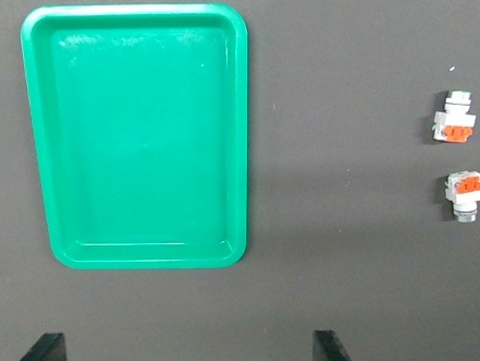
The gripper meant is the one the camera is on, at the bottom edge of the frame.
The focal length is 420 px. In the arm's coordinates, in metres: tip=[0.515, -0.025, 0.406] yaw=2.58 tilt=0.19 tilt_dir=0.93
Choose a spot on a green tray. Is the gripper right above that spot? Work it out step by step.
Green tray: at (138, 86)
Going straight down, the gripper lands at: (213, 161)
Offset right in the image ≈ -0.092 m
Offset up in the image ≈ 0.098 m
Image right, in the arm's axes = (cos(yaw), sin(yaw)) = (cos(2.58), sin(2.58)) = (-0.846, 0.533)
Image up, in the arm's axes = (-sin(yaw), cos(yaw)) = (-0.533, -0.846)
Move = offset right × image right + offset up × image up = -0.092 × (-0.846, 0.533) + 0.098 × (-0.533, -0.846) = (0.026, -0.132) m
New position = tip + move = (0.515, -0.025) + (0.026, -0.132) = (0.541, -0.157) m
Length of the move = √(0.026² + (-0.132)²) = 0.135 m
Lined up (within 0.02 m)? 0.135 ≥ 0.02, so no
